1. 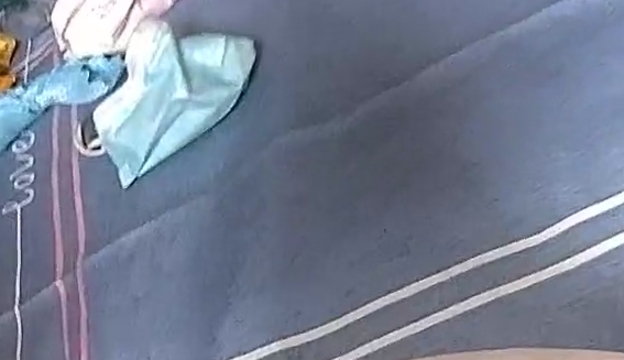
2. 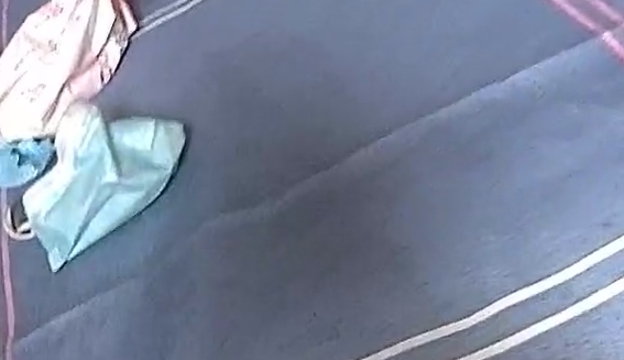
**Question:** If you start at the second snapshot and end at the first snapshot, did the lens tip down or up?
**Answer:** Down

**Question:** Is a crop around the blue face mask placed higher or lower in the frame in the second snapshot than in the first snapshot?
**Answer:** Lower

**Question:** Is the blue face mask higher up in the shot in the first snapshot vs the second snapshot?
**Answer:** Yes

